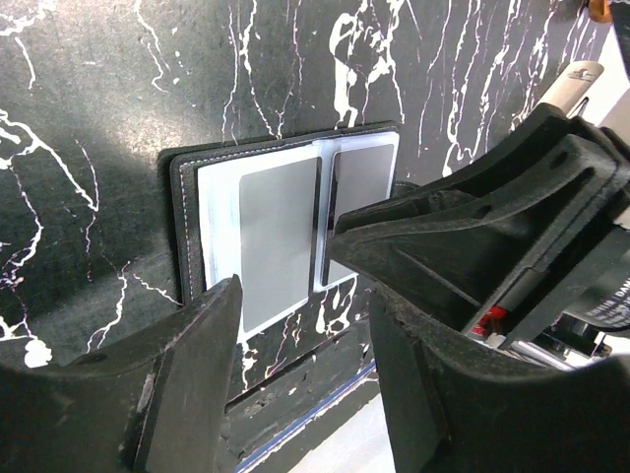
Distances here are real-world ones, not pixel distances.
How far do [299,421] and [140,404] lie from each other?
283 millimetres

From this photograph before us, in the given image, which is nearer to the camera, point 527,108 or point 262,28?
point 262,28

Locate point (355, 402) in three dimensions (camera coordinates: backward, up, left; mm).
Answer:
(-376, -159, -47)

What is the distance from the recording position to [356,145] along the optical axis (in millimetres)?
216

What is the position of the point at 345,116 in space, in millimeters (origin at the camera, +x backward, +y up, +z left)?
(-214, 68, -21)

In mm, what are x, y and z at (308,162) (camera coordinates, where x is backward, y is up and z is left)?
(-192, 38, 0)

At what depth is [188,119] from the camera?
0.15 m

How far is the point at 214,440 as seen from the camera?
4.33 inches

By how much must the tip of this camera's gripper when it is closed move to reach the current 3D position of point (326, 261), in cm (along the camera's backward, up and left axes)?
(-8.5, 0.5, -1.3)

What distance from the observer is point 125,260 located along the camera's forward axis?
0.16 metres

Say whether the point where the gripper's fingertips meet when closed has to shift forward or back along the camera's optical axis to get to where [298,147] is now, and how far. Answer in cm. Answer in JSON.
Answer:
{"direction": "forward", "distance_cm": 3.8}

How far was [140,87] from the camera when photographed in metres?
0.14

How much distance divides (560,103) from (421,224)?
1.173ft

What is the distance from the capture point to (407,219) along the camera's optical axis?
185 mm

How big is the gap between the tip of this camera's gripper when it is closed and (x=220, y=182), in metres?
0.06

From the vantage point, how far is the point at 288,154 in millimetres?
182

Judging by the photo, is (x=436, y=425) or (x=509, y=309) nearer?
(x=436, y=425)

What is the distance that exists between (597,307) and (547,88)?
14.18 inches

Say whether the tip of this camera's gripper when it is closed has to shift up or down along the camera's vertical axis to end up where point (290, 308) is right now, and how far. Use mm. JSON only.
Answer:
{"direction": "down", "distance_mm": 21}

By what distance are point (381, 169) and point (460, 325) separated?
0.10 m

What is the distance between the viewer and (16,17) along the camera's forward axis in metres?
0.11

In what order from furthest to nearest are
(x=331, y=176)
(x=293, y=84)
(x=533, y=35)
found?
(x=533, y=35), (x=331, y=176), (x=293, y=84)

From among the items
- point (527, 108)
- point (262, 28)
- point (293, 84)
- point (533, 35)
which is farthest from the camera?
point (527, 108)

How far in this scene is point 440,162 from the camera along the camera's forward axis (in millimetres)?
315

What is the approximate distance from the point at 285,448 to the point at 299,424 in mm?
22

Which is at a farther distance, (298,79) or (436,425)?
(298,79)

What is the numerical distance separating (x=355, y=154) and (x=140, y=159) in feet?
0.39
